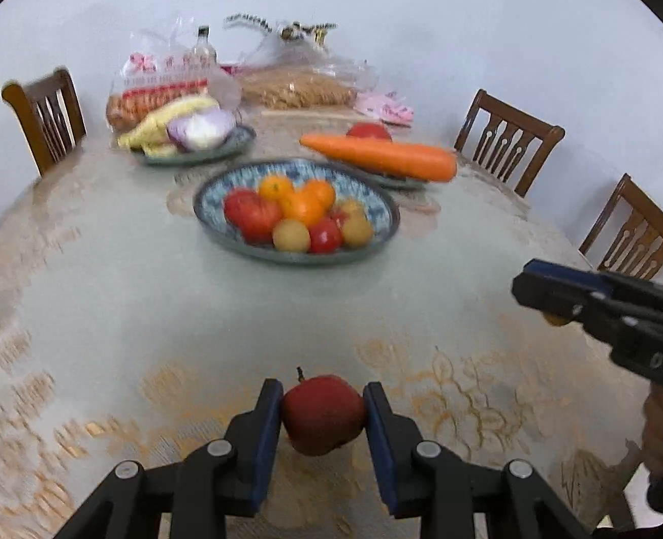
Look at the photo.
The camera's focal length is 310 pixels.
Q: At which pixel can you see a round blue-patterned bowl, and how far away, in cm?
A: x=211, y=201, 25 cm
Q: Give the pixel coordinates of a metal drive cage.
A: not found
Q: Give a pixel on a dark red apple, and its distance along the optical axis in cm.
A: x=323, y=415, 9 cm
Q: How far away does the large round table at pixel x=130, y=308 sit from the point where this was shot, in cm? No need to be exact.
A: 16
Q: How much distance separates the camera from the halved purple onion, in cm? No need to be exact.
A: 32
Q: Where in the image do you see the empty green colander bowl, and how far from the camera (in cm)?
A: not found
Q: In this image, is pixel x=216, y=184 over 40 cm away from the camera?
A: no
